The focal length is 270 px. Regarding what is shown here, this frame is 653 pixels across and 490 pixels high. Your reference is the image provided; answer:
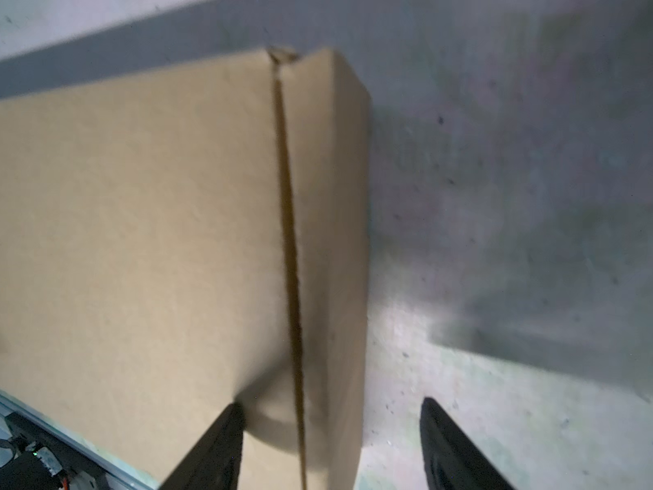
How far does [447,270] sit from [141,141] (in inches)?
4.19

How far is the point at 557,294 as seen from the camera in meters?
0.092

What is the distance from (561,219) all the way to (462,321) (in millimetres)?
46

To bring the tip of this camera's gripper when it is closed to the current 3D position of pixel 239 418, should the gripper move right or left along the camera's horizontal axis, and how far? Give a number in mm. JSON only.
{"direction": "left", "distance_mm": 28}

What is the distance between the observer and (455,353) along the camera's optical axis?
11.1 cm

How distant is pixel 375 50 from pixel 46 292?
0.169 m

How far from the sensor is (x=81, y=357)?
13.2 cm

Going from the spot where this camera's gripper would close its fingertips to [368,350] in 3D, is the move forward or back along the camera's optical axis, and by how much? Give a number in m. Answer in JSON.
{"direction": "forward", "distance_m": 0.034}

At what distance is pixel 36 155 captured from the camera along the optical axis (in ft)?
0.324

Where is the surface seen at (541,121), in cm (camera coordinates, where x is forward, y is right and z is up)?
(8.3, 6.3, 3.4)

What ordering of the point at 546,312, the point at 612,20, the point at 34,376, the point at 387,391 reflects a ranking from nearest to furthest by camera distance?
1. the point at 612,20
2. the point at 546,312
3. the point at 387,391
4. the point at 34,376

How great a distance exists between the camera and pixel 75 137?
88 millimetres

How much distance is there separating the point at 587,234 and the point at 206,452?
0.407ft

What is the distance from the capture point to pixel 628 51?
73mm

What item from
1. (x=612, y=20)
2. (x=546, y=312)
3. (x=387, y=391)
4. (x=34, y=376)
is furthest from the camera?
(x=34, y=376)

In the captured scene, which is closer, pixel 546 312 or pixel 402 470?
pixel 546 312

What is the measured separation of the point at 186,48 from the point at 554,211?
15.2 centimetres

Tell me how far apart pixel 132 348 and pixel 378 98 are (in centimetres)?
12.9

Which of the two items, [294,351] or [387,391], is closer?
[294,351]

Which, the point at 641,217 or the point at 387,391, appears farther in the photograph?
the point at 387,391

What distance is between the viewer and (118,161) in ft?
0.271

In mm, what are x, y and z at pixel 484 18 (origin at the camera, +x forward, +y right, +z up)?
(82, 45, 61)

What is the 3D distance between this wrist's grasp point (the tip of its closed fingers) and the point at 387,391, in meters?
0.048

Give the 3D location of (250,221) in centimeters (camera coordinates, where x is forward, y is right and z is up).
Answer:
(7.1, -1.9, 0.5)

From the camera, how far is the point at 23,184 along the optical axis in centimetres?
10.8

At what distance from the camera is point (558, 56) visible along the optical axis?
0.078 metres

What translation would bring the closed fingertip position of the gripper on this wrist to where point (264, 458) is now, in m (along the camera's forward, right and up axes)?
(0.002, -0.021, -0.016)
